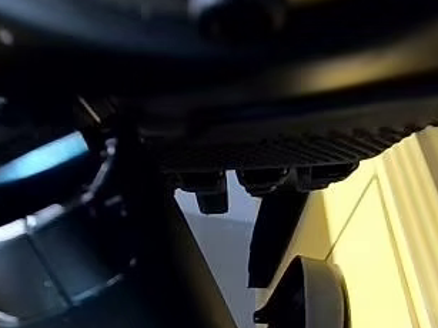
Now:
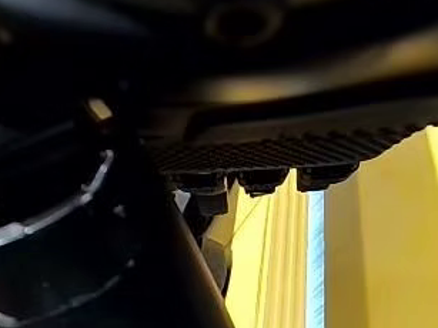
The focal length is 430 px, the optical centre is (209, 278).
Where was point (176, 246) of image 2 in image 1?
on the gripper
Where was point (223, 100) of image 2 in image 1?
on the gripper
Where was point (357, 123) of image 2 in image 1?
on the gripper
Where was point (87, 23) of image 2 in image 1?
on the gripper
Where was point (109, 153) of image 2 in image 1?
on the gripper
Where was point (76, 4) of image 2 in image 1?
on the gripper
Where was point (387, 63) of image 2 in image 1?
on the gripper
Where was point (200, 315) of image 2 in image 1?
on the gripper
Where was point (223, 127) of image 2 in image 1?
on the gripper
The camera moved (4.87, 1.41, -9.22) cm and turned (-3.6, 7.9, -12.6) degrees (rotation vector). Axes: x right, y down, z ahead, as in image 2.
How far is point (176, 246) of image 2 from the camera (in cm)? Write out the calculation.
Match in image 1: it moves with the camera, so can't triangulate
Estimated depth ≈ 6.0 cm
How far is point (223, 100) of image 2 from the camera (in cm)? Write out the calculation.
Match in image 1: it moves with the camera, so can't triangulate
Estimated depth ≈ 5.4 cm
